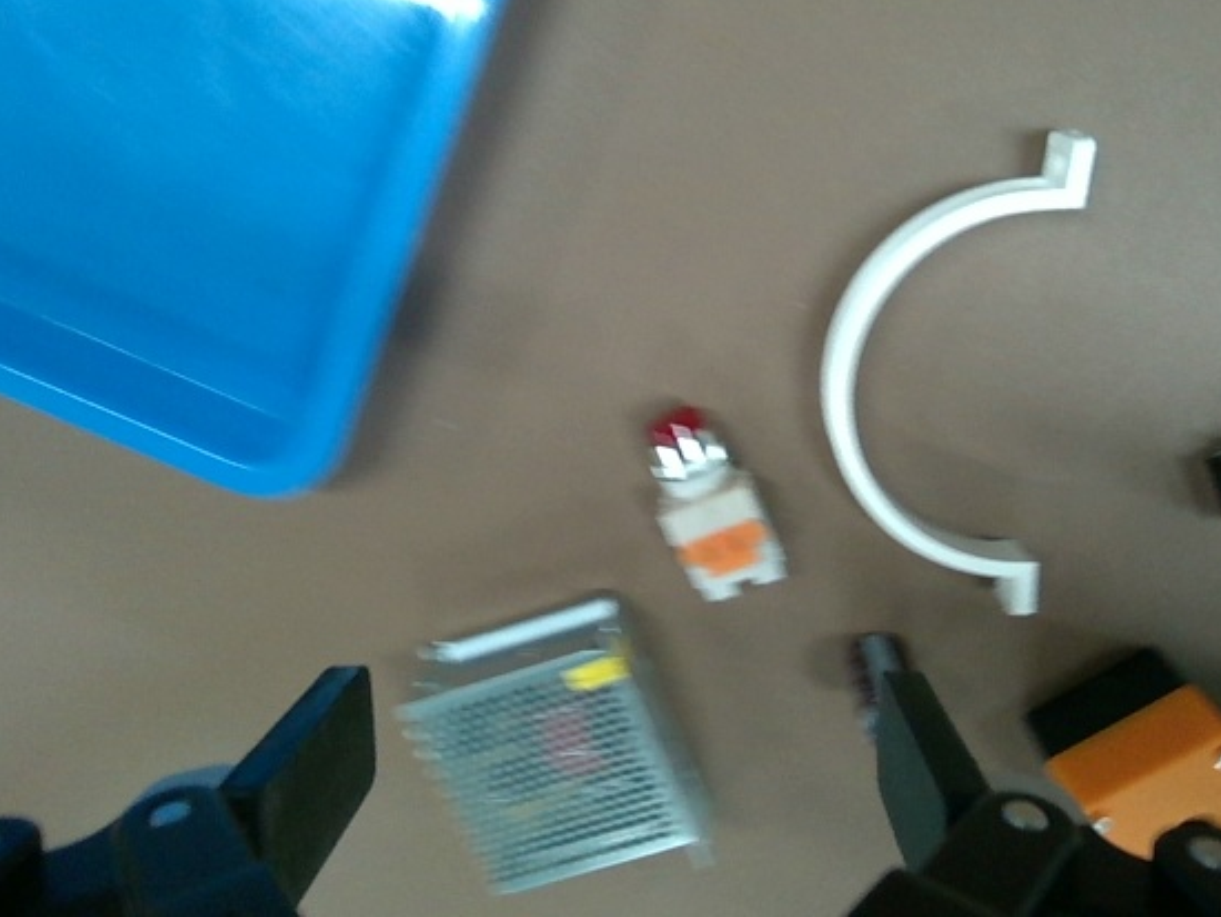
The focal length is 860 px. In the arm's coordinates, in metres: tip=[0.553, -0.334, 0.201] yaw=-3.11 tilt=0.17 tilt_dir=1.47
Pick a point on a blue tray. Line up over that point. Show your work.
Blue tray: at (225, 49)
Where the gripper would land: (664, 428)
Gap right in the image ≈ -0.168 m
Gap up in the image ≈ 0.151 m
Image right, in the arm's axes = (cos(yaw), sin(yaw)) = (cos(-3.11), sin(-3.11)) = (-1.000, -0.032)
Image up, in the arm's axes = (-sin(yaw), cos(yaw)) = (0.032, -1.000)
Move = gap right * image right + gap up * image up = -0.168 * (-1.000, -0.032) + 0.151 * (0.032, -1.000) = (0.173, -0.146) m
Target = tip + move = (0.553, -0.334) + (0.173, -0.146) = (0.726, -0.480) m
Distance to move = sqrt(0.173^2 + (-0.146)^2) = 0.226 m
Lined up before moving (within 0.02 m)? 0.226 >= 0.02, so no
